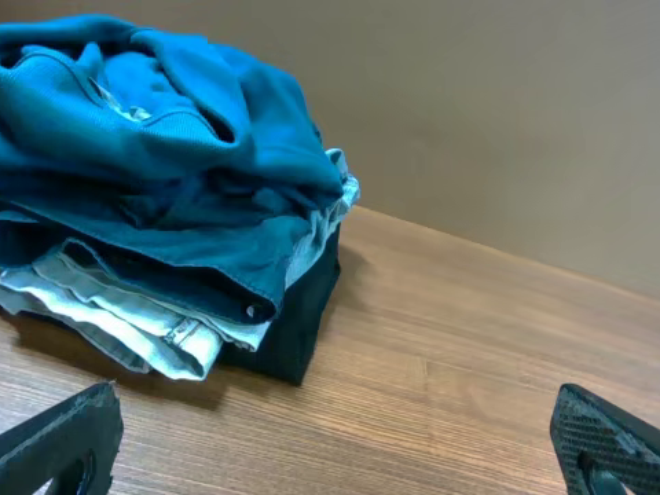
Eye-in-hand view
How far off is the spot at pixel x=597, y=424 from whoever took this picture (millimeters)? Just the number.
78

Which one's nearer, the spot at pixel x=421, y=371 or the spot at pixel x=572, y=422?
spot at pixel x=572, y=422

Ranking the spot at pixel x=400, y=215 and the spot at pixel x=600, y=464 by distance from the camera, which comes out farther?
spot at pixel x=400, y=215

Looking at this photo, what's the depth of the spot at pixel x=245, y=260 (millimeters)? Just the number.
278

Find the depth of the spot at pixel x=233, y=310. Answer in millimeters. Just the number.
284

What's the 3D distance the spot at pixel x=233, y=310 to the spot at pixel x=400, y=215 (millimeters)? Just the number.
388

